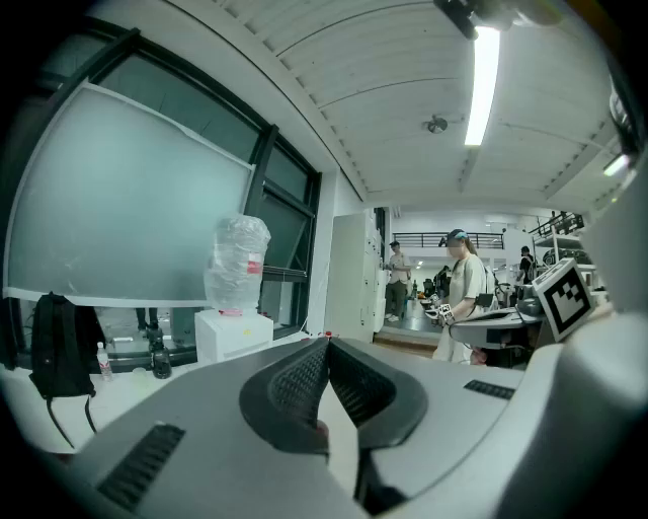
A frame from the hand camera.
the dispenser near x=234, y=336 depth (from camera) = 54.1 cm.
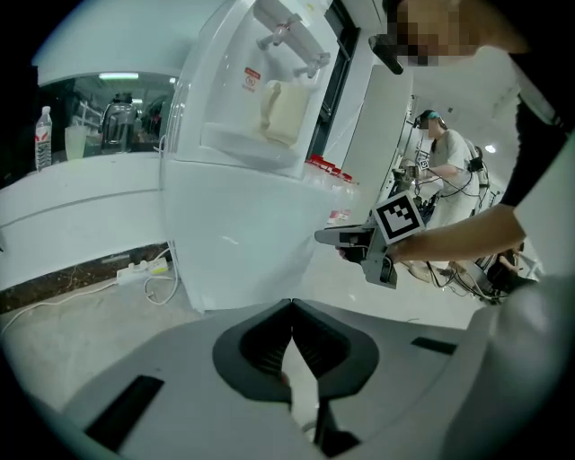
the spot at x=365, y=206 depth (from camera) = 115.9 cm.
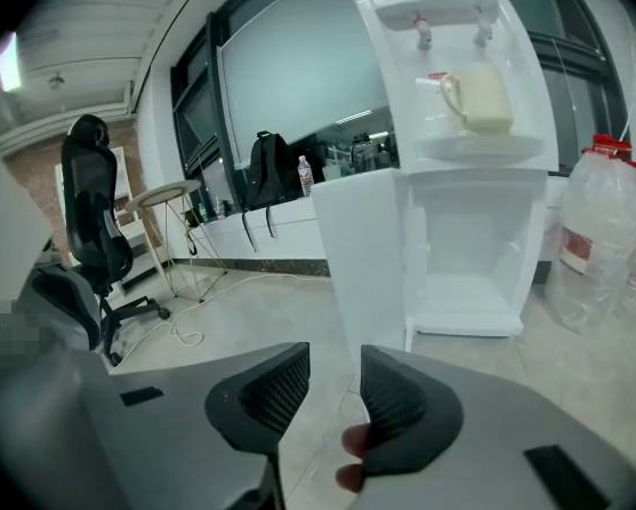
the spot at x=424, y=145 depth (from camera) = 22.6 cm.
